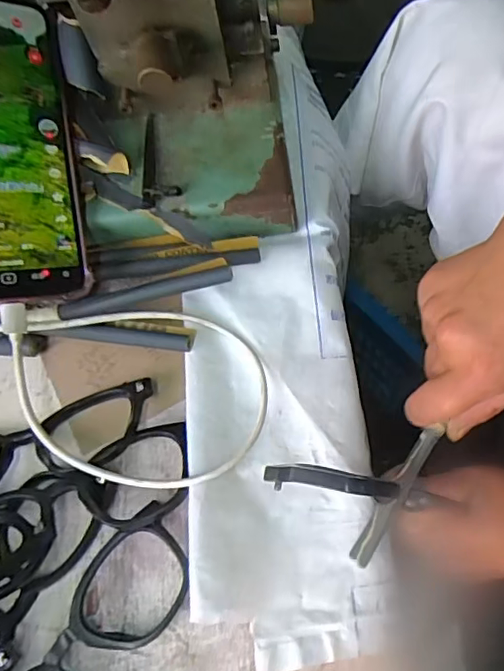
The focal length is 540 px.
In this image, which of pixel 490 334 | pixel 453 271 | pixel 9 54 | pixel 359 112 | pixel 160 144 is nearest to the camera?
pixel 490 334

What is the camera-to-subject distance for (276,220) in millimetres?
332

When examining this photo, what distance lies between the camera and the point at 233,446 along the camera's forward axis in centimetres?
30.2

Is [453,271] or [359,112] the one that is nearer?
[453,271]

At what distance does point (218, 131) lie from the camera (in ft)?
1.104

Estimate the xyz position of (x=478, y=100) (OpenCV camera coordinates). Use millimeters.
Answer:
(153, -161, 332)

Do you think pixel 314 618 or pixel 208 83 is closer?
pixel 314 618

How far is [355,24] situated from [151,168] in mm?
1302

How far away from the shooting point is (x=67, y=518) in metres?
0.310

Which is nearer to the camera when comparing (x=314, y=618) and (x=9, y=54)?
(x=314, y=618)

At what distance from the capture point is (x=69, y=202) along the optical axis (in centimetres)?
31.6

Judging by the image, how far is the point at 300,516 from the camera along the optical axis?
11.43 inches

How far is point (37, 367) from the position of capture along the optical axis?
13.56 inches

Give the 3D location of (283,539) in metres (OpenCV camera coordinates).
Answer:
(0.019, 0.103, 0.287)

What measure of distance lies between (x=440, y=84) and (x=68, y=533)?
13.80 inches

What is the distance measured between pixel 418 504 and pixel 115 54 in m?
0.296

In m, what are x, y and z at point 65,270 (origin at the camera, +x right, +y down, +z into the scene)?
(-0.099, -0.039, 0.316)

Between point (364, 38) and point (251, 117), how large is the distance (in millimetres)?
1249

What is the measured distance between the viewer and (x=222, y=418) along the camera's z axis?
309 mm

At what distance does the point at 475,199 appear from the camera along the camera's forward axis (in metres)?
0.374

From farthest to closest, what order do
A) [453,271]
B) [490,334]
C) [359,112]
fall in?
[359,112]
[453,271]
[490,334]

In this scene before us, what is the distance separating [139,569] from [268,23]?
320 millimetres

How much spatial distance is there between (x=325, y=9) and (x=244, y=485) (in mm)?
1403
